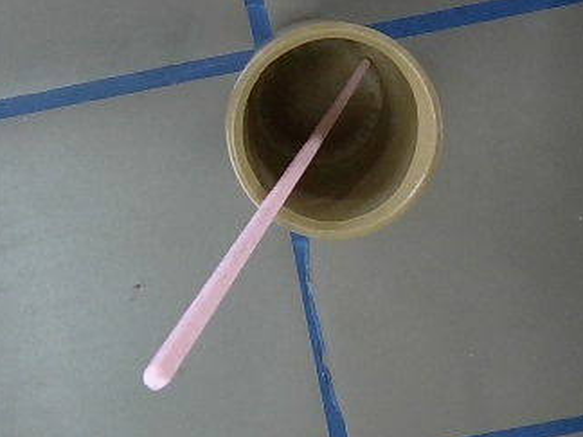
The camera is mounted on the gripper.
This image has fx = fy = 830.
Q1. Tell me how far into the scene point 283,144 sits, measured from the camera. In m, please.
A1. around 0.430 meters

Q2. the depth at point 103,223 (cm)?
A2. around 45.0 centimeters

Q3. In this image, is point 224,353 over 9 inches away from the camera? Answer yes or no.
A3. yes

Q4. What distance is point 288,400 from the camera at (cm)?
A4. around 47.7 centimeters

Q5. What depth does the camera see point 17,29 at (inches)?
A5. around 16.7 inches

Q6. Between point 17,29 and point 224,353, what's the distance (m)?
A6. around 0.207 meters

